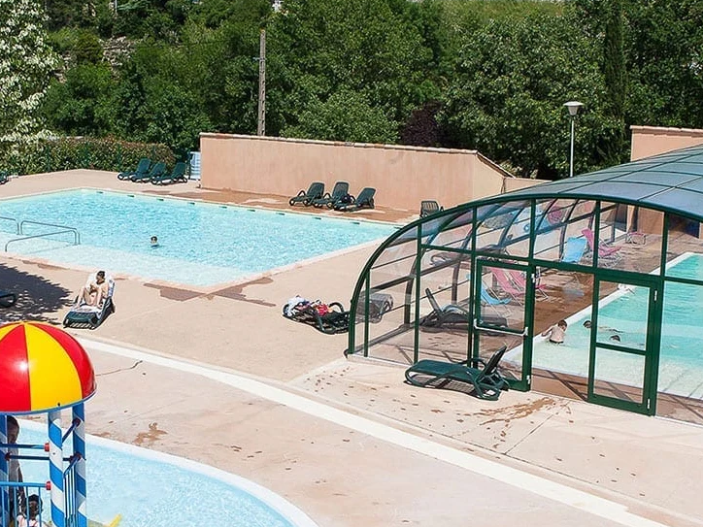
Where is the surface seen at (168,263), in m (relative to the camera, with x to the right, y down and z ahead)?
(-4.67, 0.00, 25.27)

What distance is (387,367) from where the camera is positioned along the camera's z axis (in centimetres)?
1661

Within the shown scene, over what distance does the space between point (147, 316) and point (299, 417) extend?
20.5 ft

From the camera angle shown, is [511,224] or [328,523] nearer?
[328,523]

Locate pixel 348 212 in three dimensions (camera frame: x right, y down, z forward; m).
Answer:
(-0.13, -1.70, 33.01)

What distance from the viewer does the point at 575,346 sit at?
16.5 m

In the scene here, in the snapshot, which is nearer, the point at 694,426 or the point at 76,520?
the point at 76,520

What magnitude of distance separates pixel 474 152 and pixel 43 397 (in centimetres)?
2492

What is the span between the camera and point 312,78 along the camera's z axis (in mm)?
43763

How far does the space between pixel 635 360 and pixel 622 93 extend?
25.0 metres

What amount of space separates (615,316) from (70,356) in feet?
28.8

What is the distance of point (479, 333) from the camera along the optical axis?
1593cm

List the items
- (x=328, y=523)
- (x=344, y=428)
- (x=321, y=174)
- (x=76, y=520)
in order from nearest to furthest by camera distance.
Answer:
1. (x=76, y=520)
2. (x=328, y=523)
3. (x=344, y=428)
4. (x=321, y=174)

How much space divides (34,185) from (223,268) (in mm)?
15784

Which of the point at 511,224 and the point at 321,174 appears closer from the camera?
the point at 511,224

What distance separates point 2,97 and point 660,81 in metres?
27.3

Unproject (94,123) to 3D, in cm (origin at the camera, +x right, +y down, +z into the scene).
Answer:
(-1221, -665, 4660)

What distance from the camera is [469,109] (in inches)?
1500

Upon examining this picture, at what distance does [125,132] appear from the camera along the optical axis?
4449 cm

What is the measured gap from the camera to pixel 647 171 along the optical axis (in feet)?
55.6

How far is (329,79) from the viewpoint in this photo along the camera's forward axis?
43.8 meters

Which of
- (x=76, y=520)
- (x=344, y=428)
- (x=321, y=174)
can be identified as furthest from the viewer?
(x=321, y=174)

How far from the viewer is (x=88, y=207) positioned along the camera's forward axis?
3409cm
